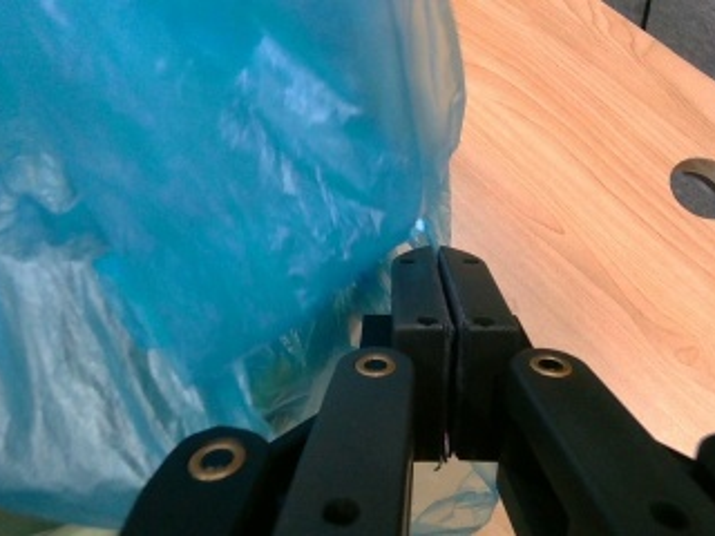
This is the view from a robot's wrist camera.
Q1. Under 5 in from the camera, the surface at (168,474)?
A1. yep

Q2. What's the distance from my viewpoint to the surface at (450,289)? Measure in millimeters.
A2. Close to 95 mm.

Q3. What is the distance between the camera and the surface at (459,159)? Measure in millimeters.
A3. Roughly 342 mm from the viewpoint.

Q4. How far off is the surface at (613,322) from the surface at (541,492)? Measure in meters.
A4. Estimated: 0.26 m.

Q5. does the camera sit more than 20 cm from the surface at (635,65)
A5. yep

